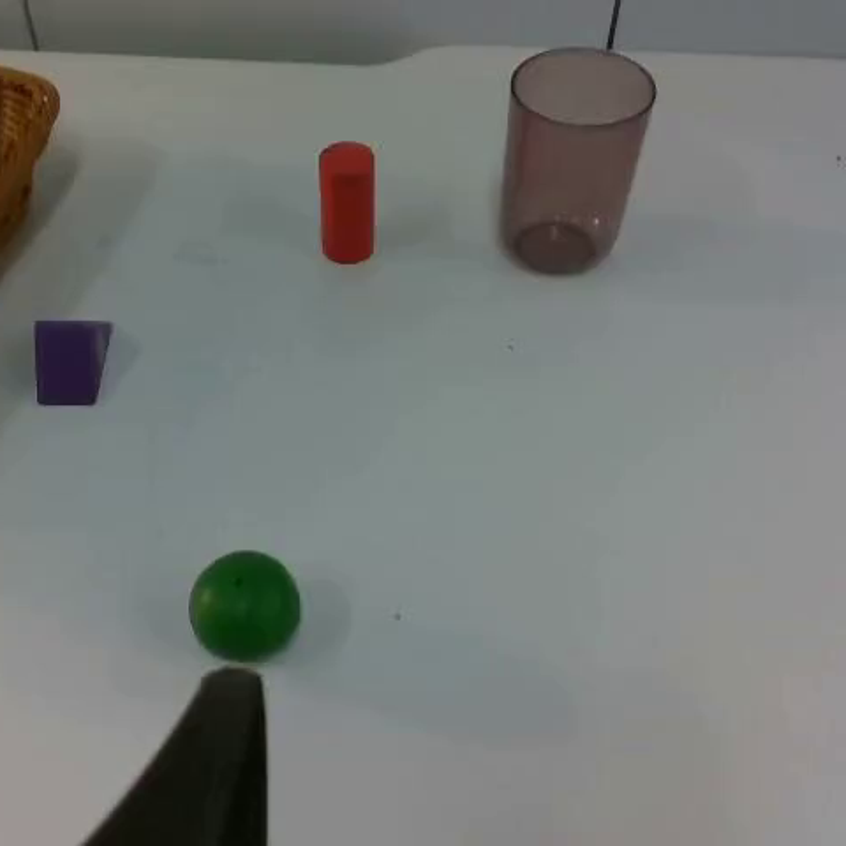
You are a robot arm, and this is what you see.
With the gripper opened to 1 in, will the green ball fit between the fingers? Yes or no? -> no
With the gripper opened to 1 in, will the translucent smoky cup fit between the fingers? Yes or no? -> no
With the gripper opened to 0.5 in, will the red cylinder fit between the fingers? Yes or no? -> no
How much does the red cylinder measure along its longest side? In inches, please. -> 2.5 in
